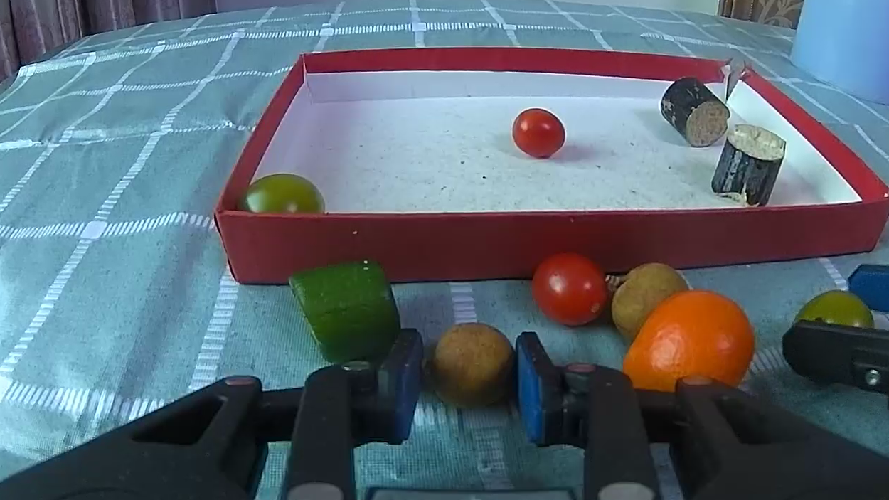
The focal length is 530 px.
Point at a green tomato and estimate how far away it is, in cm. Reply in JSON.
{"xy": [835, 311], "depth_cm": 15.1}
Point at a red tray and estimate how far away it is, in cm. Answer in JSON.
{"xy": [558, 239], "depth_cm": 18.7}
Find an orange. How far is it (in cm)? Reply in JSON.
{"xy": [690, 341], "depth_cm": 12.9}
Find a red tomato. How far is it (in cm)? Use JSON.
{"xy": [538, 131], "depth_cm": 27.0}
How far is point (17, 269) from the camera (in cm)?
18.3
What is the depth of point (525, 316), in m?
0.187
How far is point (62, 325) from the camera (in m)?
0.162
